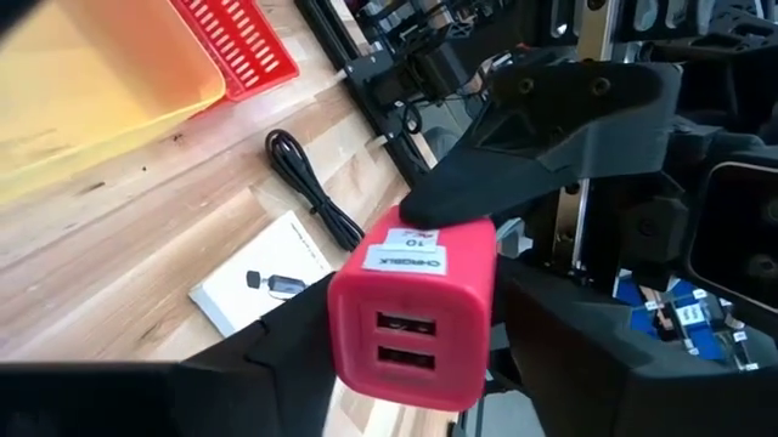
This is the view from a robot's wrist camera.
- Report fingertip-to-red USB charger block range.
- Approximately 3 cm.
